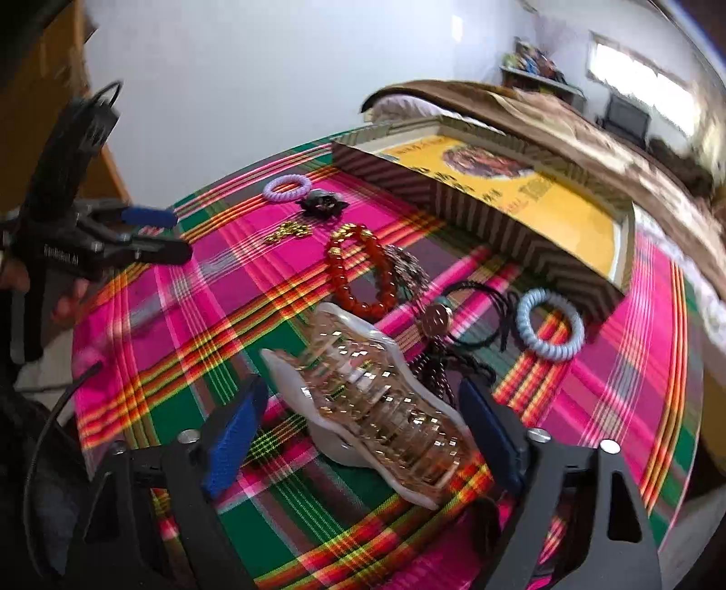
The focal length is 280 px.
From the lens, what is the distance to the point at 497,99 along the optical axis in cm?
66.5

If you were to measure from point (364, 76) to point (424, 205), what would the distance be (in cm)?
151.8

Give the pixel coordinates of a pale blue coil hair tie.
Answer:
[550, 323]

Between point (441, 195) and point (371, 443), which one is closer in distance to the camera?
point (371, 443)

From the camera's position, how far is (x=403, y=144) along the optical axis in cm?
34.7

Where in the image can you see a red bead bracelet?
(363, 271)

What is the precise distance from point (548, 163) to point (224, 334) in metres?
0.422

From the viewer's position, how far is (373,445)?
0.268 feet

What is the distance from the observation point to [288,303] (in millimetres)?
175

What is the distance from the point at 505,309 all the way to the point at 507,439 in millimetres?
114

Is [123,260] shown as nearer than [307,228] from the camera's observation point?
Yes

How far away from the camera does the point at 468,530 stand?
87 millimetres

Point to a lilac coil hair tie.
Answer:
[287,188]

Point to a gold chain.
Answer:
(287,231)

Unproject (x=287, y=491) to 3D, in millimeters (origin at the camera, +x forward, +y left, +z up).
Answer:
(104, 34, -86)

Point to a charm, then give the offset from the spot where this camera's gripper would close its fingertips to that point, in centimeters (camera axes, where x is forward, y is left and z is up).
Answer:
[322, 204], offset (9.8, 3.4, 12.3)

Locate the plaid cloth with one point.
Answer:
(612, 409)

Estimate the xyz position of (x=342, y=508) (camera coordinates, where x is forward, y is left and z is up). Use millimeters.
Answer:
(99, 8, -90)

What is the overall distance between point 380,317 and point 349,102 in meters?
1.580

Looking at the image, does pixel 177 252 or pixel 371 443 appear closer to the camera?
pixel 371 443

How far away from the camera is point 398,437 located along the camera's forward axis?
8.2cm

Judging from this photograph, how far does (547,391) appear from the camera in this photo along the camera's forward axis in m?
0.126

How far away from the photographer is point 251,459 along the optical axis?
114 millimetres
